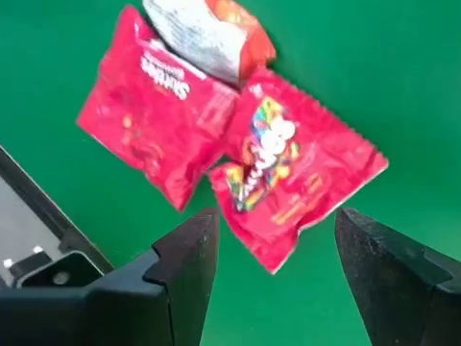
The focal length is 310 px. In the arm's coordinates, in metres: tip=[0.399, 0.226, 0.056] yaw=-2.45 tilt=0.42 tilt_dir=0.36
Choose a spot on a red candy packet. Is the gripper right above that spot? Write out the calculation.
Red candy packet: pixel (307, 161)
Where the gripper would land: (313, 193)
Gap right in the picture ≈ -0.003 m
Gap up in the picture ≈ 0.015 m
Picture right, in the arm's axes = (cos(yaw), sin(yaw)) = (cos(-2.45), sin(-2.45)) = (-0.770, -0.638)
Picture up, in the arm's axes = (-sin(yaw), cos(yaw)) = (0.638, -0.770)
Move = gap right × picture right + gap up × picture up = -0.003 × (-0.770, -0.638) + 0.015 × (0.638, -0.770) = (0.012, -0.010) m
Target = tip + move = (0.399, 0.226) + (0.012, -0.010) = (0.411, 0.216) m
Length of the move = √(0.012² + (-0.010)²) = 0.016 m
Lined up (within 0.02 m)? 0.016 < 0.02, so yes
